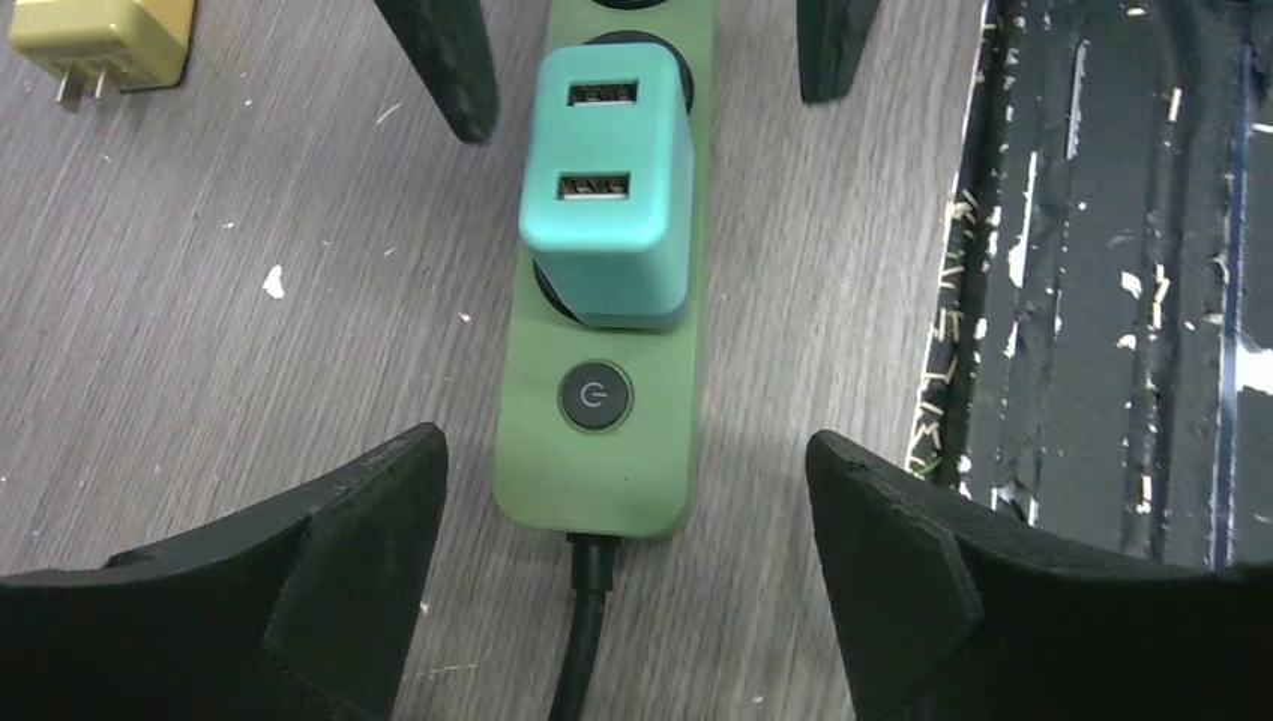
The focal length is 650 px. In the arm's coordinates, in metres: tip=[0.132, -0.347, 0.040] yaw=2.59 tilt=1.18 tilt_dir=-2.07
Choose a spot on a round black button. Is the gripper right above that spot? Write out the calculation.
Round black button: pixel (595, 386)
Spot straight below the gripper: (625, 442)
Error right in the image ~ -0.006 m
Error up in the image ~ 0.012 m
Image right, in the arm's axes = (cos(yaw), sin(yaw)) = (cos(2.59), sin(2.59)) = (-0.852, 0.524)
Image up, in the arm's axes = (-sin(yaw), cos(yaw)) = (-0.524, -0.852)
Move = error right * image right + error up * image up = -0.006 * (-0.852, 0.524) + 0.012 * (-0.524, -0.852) = (-0.001, -0.013) m
New position = tip + move = (0.132, -0.347) + (-0.001, -0.013) = (0.131, -0.360) m
Length of the move = sqrt((-0.001)**2 + (-0.013)**2) = 0.013 m
Lined up (within 0.02 m)? 0.013 < 0.02, so yes
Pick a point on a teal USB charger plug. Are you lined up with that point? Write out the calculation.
Teal USB charger plug: pixel (607, 191)
Spot straight below the gripper: (625, 442)
Error right in the image ~ 0.004 m
Error up in the image ~ 0.034 m
Image right, in the arm's axes = (cos(yaw), sin(yaw)) = (cos(2.59), sin(2.59)) = (-0.852, 0.524)
Image up, in the arm's axes = (-sin(yaw), cos(yaw)) = (-0.524, -0.852)
Move = error right * image right + error up * image up = 0.004 * (-0.852, 0.524) + 0.034 * (-0.524, -0.852) = (-0.021, -0.027) m
New position = tip + move = (0.132, -0.347) + (-0.021, -0.027) = (0.111, -0.374) m
Length of the move = sqrt((-0.021)**2 + (-0.027)**2) = 0.034 m
Lined up (within 0.02 m)? 0.034 >= 0.02, so no
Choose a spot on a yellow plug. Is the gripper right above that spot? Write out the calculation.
Yellow plug: pixel (104, 44)
Spot straight below the gripper: (625, 442)
Error right in the image ~ -0.162 m
Error up in the image ~ 0.127 m
Image right, in the arm's axes = (cos(yaw), sin(yaw)) = (cos(2.59), sin(2.59)) = (-0.852, 0.524)
Image up, in the arm's axes = (-sin(yaw), cos(yaw)) = (-0.524, -0.852)
Move = error right * image right + error up * image up = -0.162 * (-0.852, 0.524) + 0.127 * (-0.524, -0.852) = (0.071, -0.193) m
New position = tip + move = (0.132, -0.347) + (0.071, -0.193) = (0.203, -0.540) m
Length of the move = sqrt(0.071**2 + (-0.193)**2) = 0.206 m
Lined up (within 0.02 m)? 0.206 >= 0.02, so no
